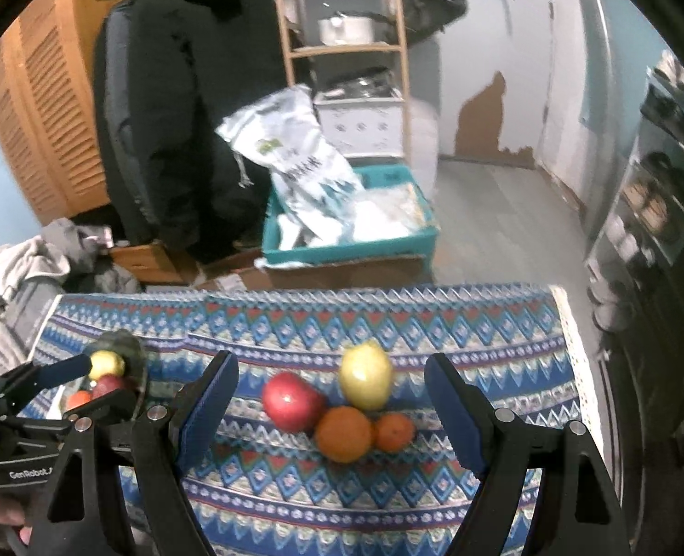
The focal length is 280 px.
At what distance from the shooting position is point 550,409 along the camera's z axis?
10.51 inches

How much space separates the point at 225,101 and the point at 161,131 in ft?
0.500

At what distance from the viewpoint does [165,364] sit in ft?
1.209

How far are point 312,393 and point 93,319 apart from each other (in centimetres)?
53.4

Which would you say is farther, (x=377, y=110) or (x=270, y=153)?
(x=377, y=110)

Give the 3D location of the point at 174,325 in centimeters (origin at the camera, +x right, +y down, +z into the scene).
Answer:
(-28.5, 8.1, 42.0)

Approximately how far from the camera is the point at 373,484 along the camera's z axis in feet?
0.847

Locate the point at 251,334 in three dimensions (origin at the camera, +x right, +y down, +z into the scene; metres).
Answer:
(-0.132, 0.082, 0.395)

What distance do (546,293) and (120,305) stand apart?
77.9cm

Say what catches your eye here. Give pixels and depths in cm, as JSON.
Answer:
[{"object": "large orange", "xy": [344, 433], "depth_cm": 26.2}, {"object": "dark-clothed person", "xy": [182, 101], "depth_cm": 43.8}, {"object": "patterned tablecloth", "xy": [387, 500], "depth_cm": 24.1}, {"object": "yellow-green pear-like fruit", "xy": [366, 375], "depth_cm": 29.5}, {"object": "smaller orange", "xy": [394, 431], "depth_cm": 26.8}, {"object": "teal bin", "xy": [350, 248], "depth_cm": 53.7}]

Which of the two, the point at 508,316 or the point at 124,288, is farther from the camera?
the point at 124,288

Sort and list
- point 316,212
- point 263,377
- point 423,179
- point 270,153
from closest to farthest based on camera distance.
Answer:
point 263,377
point 270,153
point 316,212
point 423,179

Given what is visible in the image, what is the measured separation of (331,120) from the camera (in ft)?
2.095

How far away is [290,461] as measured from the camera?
0.931 feet

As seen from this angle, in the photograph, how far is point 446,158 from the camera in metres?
1.492

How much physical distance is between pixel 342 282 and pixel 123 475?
0.553m

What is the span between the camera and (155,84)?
1.274 feet

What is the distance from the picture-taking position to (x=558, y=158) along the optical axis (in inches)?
46.84
